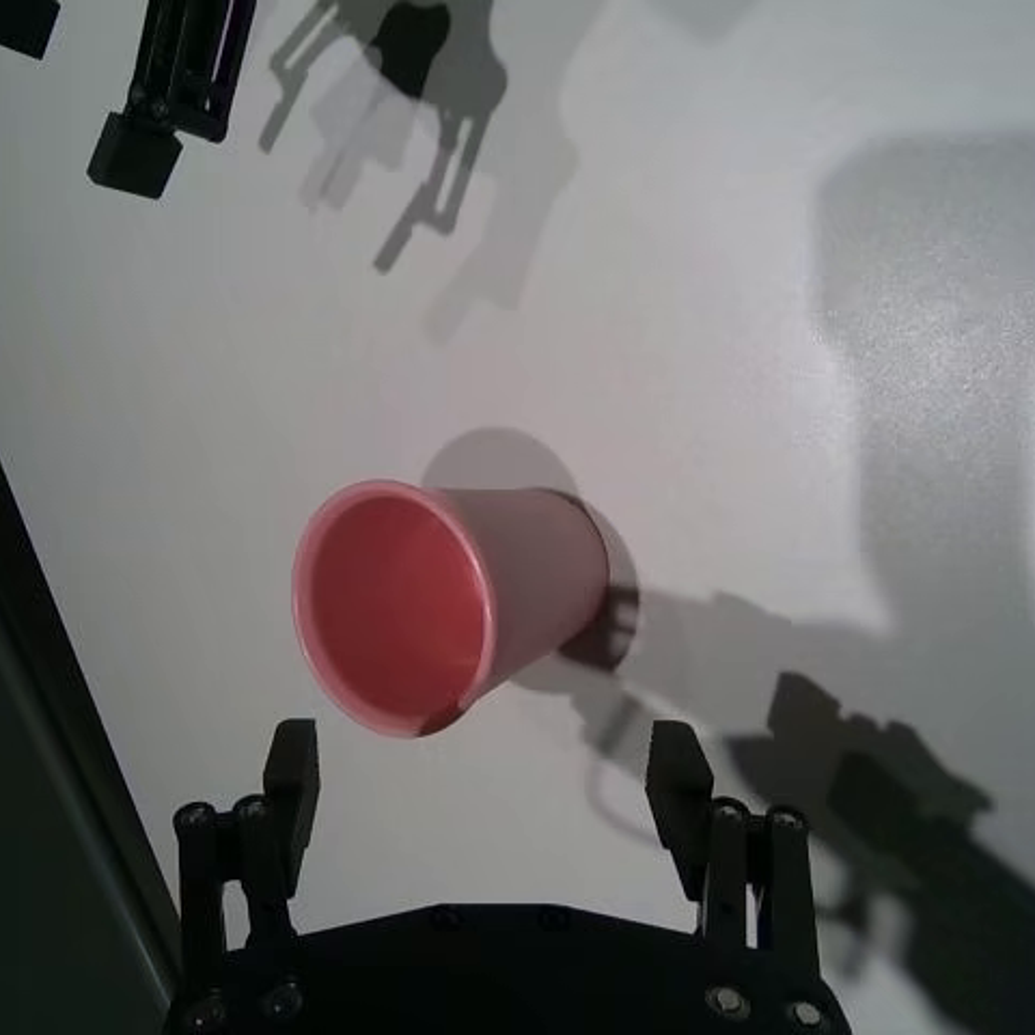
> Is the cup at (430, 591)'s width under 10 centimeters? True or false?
true
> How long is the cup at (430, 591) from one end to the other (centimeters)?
around 9.1 centimeters
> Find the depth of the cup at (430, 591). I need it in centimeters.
around 27.6 centimeters
